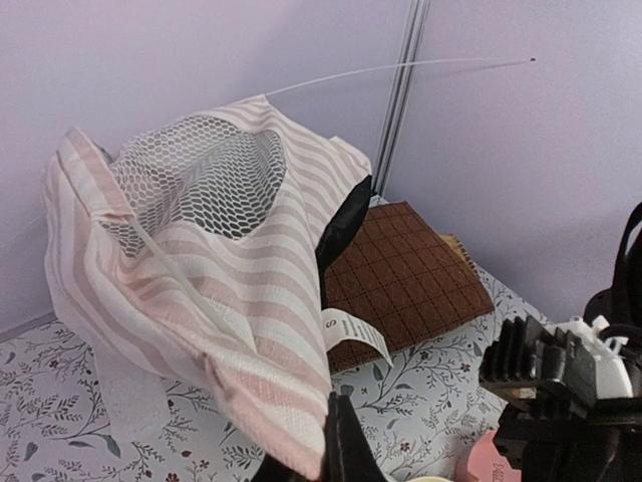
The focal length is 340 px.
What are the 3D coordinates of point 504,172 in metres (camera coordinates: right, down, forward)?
(0.394, -0.136, 0.644)

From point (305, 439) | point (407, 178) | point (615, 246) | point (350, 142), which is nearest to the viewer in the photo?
point (305, 439)

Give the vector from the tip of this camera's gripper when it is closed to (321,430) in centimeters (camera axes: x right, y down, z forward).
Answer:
(0.0, -0.7, -2.3)

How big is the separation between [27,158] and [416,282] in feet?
2.094

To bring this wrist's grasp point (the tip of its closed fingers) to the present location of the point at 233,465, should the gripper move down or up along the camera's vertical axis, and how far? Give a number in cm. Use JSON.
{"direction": "down", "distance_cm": 22.7}

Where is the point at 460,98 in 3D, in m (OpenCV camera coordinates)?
(0.313, -0.301, 0.665)

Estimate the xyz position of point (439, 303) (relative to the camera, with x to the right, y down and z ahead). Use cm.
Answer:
(20.6, 11.3, 54.7)

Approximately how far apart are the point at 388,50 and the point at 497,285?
1.864ft

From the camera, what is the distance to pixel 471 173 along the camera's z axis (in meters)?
0.707

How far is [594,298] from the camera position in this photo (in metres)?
0.192

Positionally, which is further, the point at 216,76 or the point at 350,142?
the point at 350,142

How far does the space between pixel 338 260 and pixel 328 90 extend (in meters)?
0.332

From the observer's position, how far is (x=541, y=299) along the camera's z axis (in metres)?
0.648

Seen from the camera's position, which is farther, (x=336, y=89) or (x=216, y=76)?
(x=336, y=89)

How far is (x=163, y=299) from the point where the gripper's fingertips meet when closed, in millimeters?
57

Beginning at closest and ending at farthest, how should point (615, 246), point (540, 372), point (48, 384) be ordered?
point (540, 372) → point (48, 384) → point (615, 246)

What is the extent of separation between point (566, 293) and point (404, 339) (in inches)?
16.19

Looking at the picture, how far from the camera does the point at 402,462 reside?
1.220 feet

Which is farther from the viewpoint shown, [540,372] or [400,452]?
[400,452]

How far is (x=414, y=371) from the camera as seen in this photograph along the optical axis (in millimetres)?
489

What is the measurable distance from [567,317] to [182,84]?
2.841ft

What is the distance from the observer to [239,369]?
8.0 centimetres

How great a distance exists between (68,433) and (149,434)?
0.395 feet

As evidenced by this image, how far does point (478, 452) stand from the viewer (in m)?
0.372

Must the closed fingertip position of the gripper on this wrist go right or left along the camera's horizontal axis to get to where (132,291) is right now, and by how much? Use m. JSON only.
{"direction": "left", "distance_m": 0.057}

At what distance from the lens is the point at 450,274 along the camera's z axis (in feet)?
1.950

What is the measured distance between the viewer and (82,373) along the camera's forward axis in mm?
391
